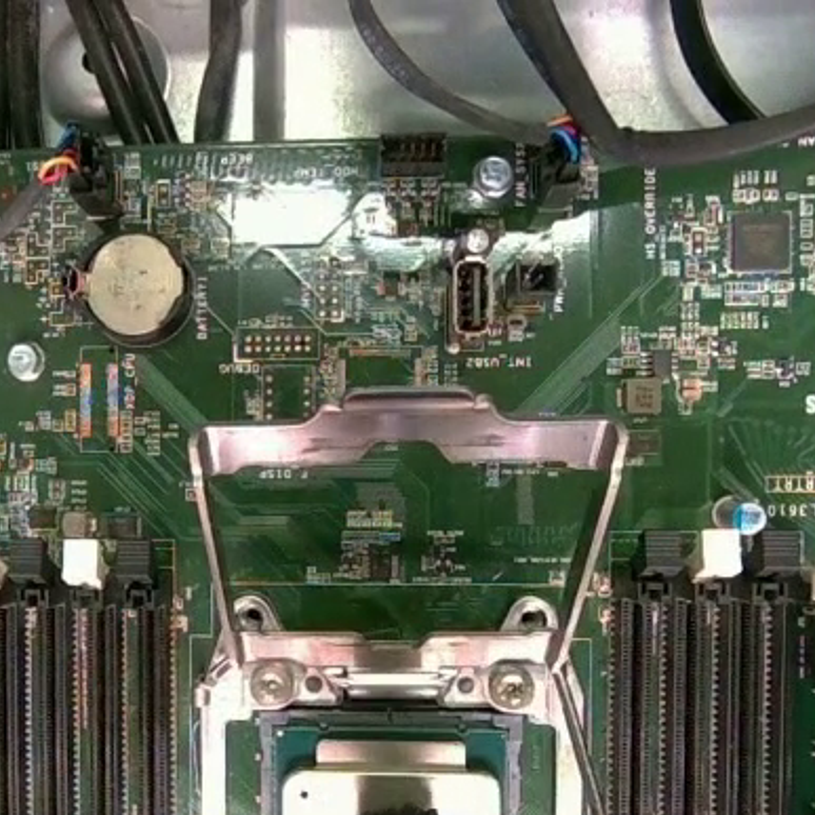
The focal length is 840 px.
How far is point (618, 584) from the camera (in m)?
0.162
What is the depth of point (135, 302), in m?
0.163
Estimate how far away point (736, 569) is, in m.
0.145
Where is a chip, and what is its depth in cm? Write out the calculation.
Position in the image: (759, 232)
Opposite edges: (729, 242), (790, 242)
Apparent span = 790 - 729 = 61 px
Actual span ≈ 1.2 cm
Depth = focal length · actual span / apparent span = 840 · 1.2 / 61 = 16.5 cm
